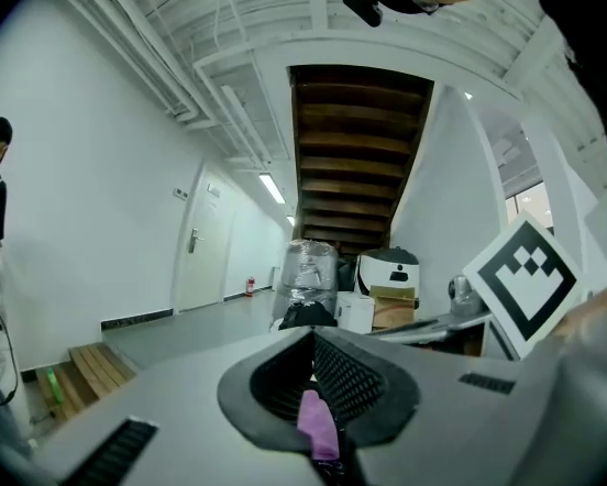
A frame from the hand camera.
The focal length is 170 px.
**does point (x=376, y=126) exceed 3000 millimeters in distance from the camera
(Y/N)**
N

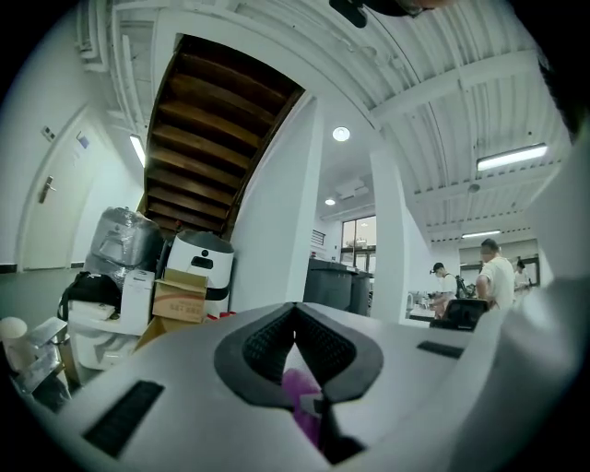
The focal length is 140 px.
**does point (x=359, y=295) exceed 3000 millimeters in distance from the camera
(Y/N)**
N

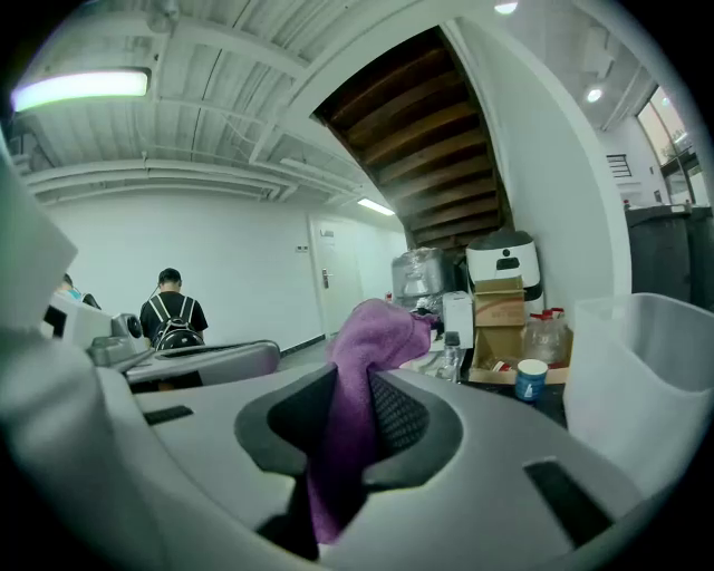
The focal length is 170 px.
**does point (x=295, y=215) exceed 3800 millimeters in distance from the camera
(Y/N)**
N

